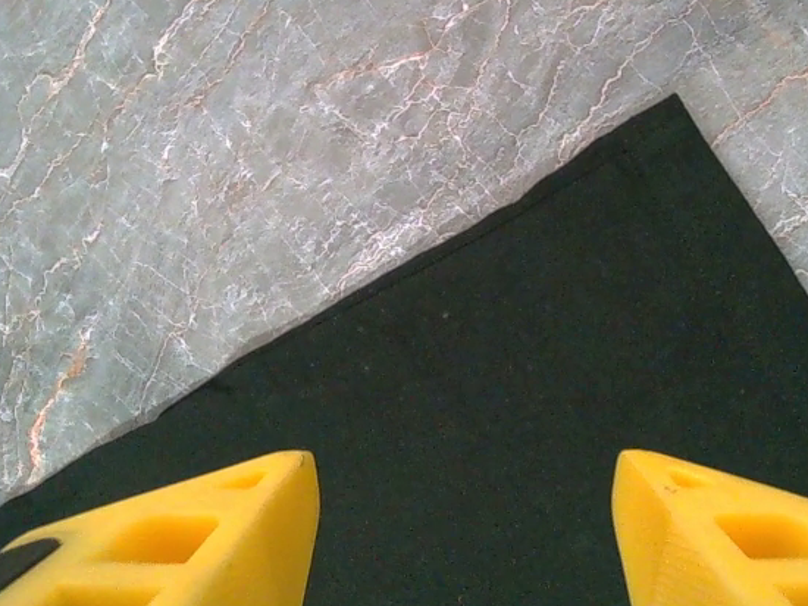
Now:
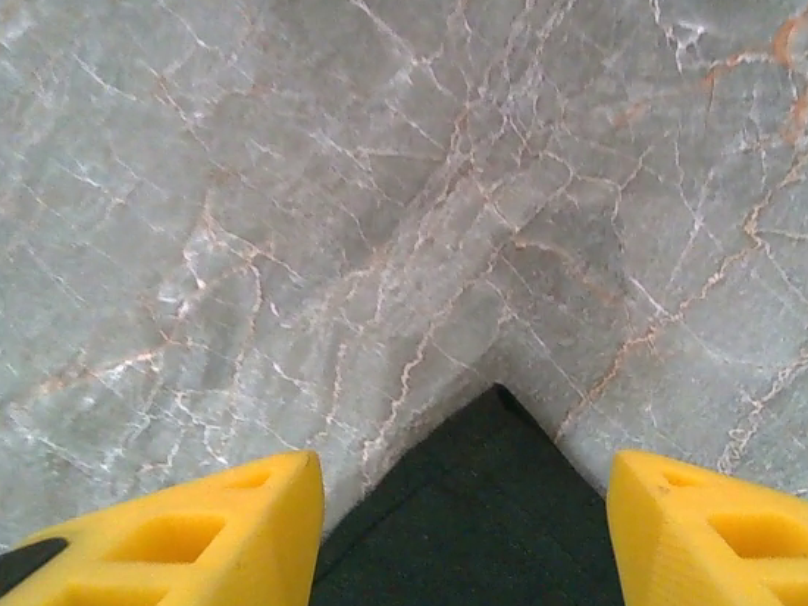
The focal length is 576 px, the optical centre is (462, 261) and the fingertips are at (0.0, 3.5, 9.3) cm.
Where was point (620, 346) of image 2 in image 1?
[780, 80]
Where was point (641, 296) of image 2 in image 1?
[807, 42]
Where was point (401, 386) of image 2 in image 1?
[600, 95]
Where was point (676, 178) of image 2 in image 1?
out of view
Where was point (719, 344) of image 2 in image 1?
out of view
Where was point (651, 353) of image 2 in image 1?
[804, 88]
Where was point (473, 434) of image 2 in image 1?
[653, 122]
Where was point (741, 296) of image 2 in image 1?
out of view
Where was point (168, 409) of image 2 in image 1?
[424, 98]
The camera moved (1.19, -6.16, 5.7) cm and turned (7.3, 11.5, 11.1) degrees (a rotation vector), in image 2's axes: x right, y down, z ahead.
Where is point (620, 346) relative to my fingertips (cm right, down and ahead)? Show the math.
In image 1: (780, 80)
Lens distortion: small
Without the rotation = (780, 80) rotated by (-7.3, -11.5, -11.1) degrees = (607, 128)
Disparity in y = 128 - 346 = -218 px
Pixels from centre = 128 - 261 = -133 px
Depth = (focal length * move down - pixels from centre * move ahead) / disparity = (576 * (-6.16) - (-133) * 5.7) / (-218) = (-3548.16 - (-758.1)) / (-218) = -2790.06 / (-218) = 12.8 cm
Right of the camera = (x - centre x) * depth / focal length = (620 - 462) * 12.8 / 576 = 3.5 cm
Down from the camera = (y - centre y) * depth / focal length = (346 - 261) * 12.8 / 576 = 1.9 cm
From the fingertips = (right, down, depth) - fingertips = (3.5, 1.9, 12.8) - (0.0, 3.5, 9.3) = (3.5, -1.6, 3.5) cm
Is that point where the fingertips would close? no
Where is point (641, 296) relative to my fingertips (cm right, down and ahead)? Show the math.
In image 1: (807, 42)
Lens distortion: small
Without the rotation = (807, 42) rotated by (-7.3, -11.5, -11.1) degrees = (621, 93)
Disparity in y = 93 - 296 = -203 px
Pixels from centre = 93 - 261 = -168 px
Depth = (focal length * move down - pixels from centre * move ahead) / disparity = (576 * (-6.16) - (-168) * 5.7) / (-203) = (-3548.16 - (-957.6)) / (-203) = -2590.56 / (-203) = 12.8 cm
Right of the camera = (x - centre x) * depth / focal length = (641 - 462) * 12.8 / 576 = 4.0 cm
Down from the camera = (y - centre y) * depth / focal length = (296 - 261) * 12.8 / 576 = 0.8 cm
From the fingertips = (right, down, depth) - fingertips = (4.0, 0.8, 12.8) - (0.0, 3.5, 9.3) = (4.0, -2.7, 3.5) cm
Is that point where the fingertips would close? no
